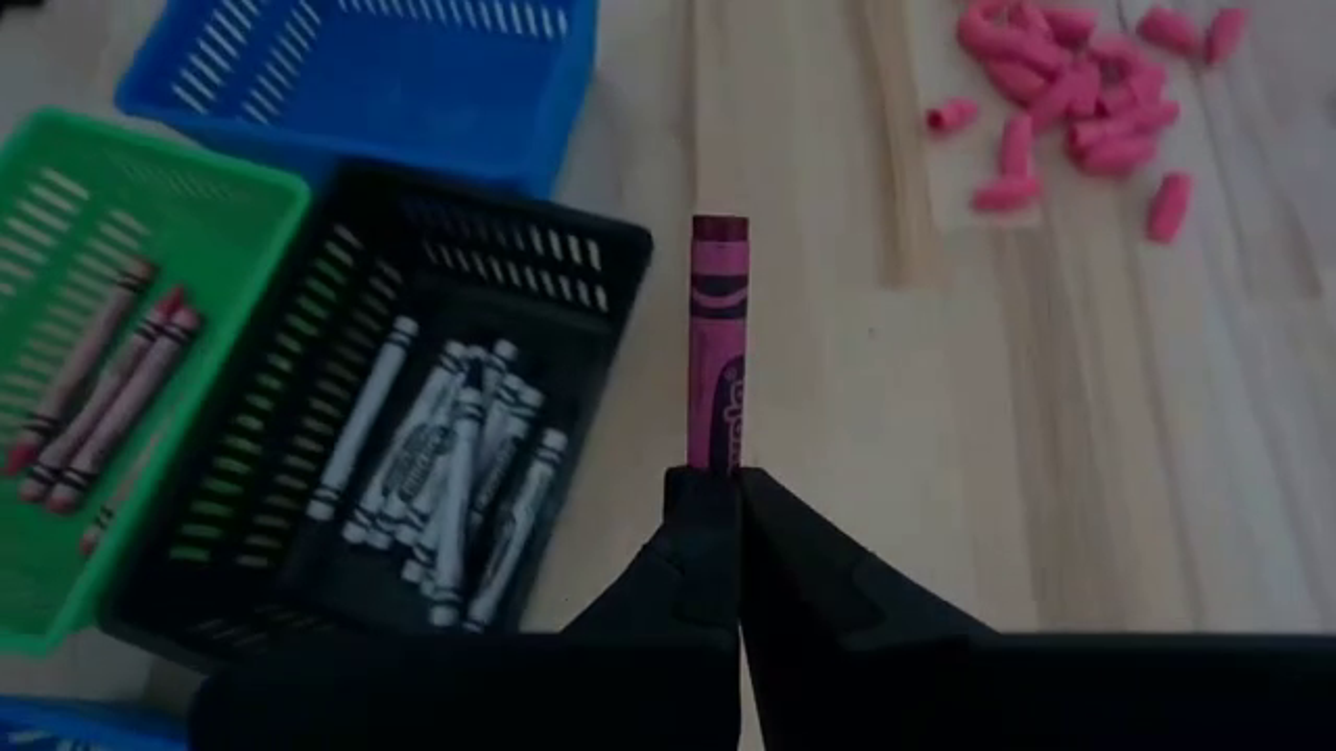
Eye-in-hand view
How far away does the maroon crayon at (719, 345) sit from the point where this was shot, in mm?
around 101 millimetres

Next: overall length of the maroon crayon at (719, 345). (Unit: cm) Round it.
around 4 centimetres

